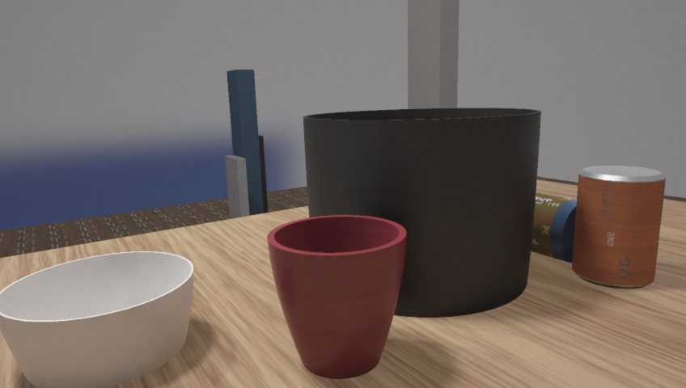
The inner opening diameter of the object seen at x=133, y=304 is 5 inches.
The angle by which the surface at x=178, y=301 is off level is 83 deg.
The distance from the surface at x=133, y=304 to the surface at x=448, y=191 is 12 inches.
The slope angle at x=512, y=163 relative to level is 90 deg.
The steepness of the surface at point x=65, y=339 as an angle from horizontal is 83 deg.
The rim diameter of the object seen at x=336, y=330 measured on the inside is 3 inches.
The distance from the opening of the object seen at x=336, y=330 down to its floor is 4 inches.
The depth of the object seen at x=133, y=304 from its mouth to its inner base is 2 inches.
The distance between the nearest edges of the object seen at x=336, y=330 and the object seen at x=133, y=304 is 3 inches.
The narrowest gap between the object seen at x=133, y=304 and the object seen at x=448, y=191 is 5 inches.
